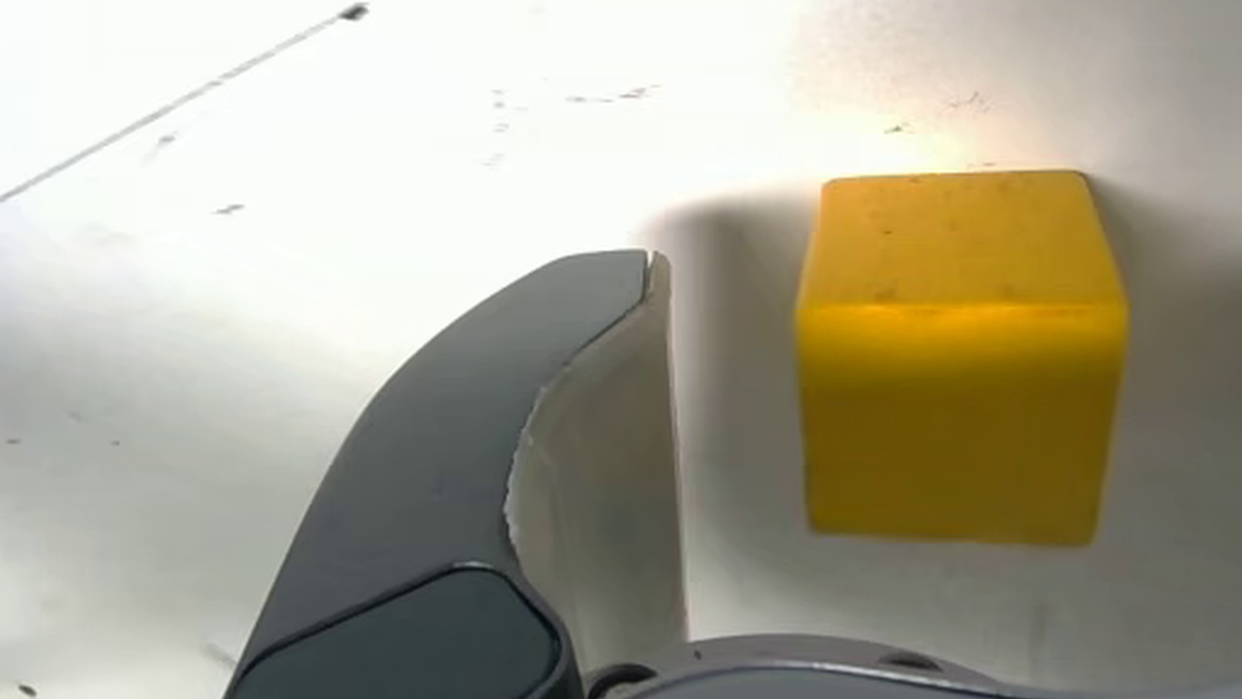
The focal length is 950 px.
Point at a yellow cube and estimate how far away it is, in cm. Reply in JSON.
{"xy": [958, 364], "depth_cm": 10.6}
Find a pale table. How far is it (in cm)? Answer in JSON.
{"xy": [152, 420], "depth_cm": 22.6}
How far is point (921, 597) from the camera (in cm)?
20.1
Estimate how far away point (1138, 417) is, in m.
0.164
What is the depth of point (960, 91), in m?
0.141
